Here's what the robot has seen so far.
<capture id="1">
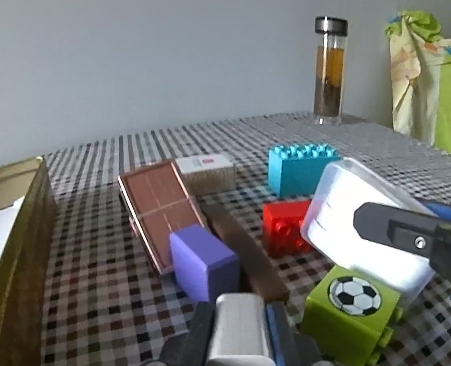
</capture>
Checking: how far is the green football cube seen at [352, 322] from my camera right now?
4.3 inches
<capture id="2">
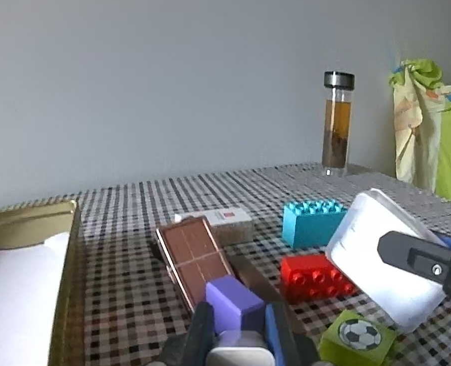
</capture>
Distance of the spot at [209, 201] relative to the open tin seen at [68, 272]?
10.9 inches
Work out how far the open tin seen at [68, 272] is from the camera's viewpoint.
7.0 inches
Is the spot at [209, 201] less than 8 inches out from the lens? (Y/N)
N
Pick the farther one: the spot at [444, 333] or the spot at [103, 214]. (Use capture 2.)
the spot at [103, 214]
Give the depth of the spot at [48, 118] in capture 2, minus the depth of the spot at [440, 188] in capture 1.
5.9 inches
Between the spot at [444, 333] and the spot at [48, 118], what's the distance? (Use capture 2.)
23.8 inches
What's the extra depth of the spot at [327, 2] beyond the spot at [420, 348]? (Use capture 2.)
17.3 inches
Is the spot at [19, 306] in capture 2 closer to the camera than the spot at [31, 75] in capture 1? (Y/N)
Y
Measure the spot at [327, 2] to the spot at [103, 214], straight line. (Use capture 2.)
25.4 inches
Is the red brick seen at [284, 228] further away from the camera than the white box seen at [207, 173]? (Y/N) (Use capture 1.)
N
